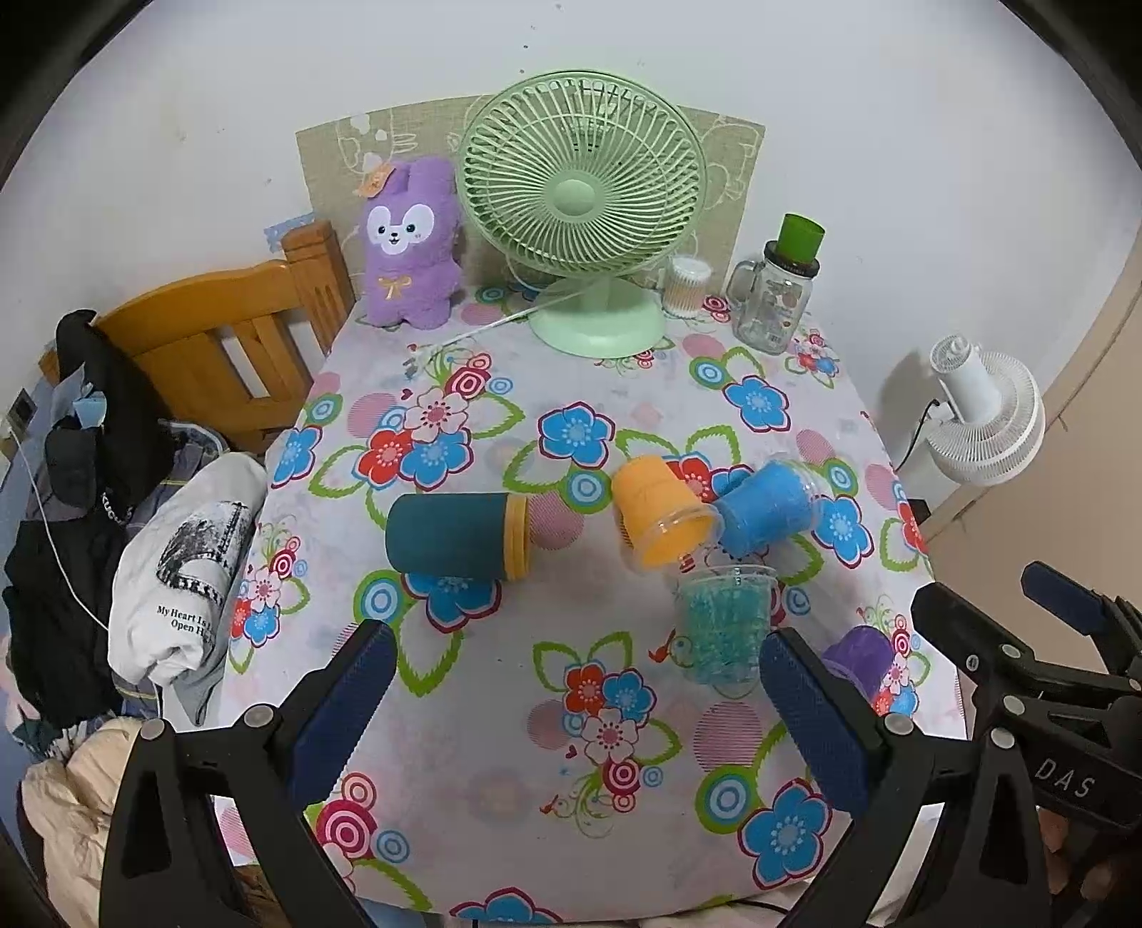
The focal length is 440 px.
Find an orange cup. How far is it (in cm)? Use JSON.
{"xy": [668, 520], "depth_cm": 30.5}
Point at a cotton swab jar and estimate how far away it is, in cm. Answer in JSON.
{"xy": [687, 275], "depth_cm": 50.1}
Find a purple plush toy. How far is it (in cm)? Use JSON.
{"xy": [410, 220], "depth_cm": 41.8}
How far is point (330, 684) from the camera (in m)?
0.077
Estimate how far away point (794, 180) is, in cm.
43.0
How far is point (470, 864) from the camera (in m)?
0.227
